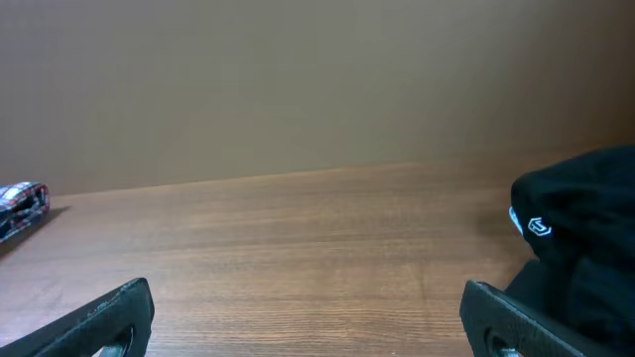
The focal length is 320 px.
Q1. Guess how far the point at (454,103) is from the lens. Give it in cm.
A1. It's about 55.2 centimetres away.

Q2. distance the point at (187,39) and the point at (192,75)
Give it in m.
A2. Straight line: 0.061 metres.

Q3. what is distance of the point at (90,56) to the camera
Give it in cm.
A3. Around 56.9 centimetres.

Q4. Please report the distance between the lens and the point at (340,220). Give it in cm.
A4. The camera is 46.7 centimetres from the point at (340,220).

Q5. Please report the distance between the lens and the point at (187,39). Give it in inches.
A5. It's about 21.3 inches away.

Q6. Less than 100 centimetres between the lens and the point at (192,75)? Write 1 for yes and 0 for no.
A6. 1

